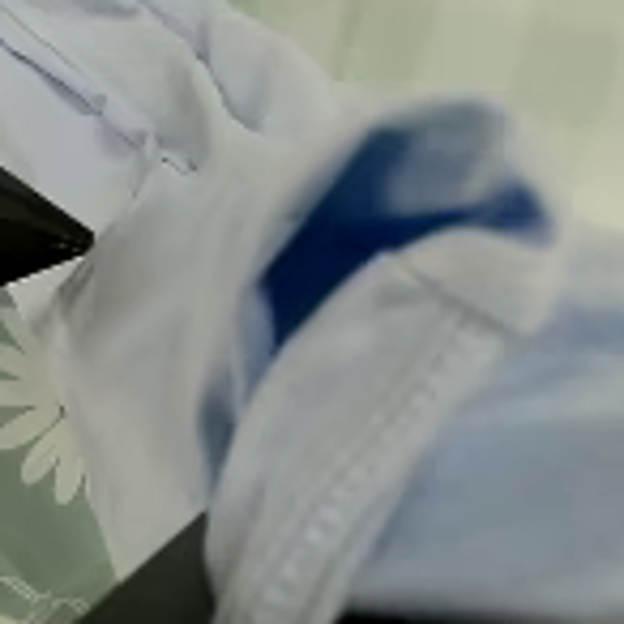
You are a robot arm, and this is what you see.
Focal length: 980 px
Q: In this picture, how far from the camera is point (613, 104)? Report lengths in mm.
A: About 428 millimetres.
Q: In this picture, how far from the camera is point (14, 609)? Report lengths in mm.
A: About 501 millimetres.
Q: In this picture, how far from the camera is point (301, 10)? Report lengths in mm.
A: About 447 millimetres.
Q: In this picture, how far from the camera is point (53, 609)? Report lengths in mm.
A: About 497 millimetres.
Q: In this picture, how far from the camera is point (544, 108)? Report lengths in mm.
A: About 433 millimetres.
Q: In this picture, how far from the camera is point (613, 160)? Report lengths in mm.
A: About 430 millimetres.
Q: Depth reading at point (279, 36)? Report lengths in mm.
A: About 444 millimetres.
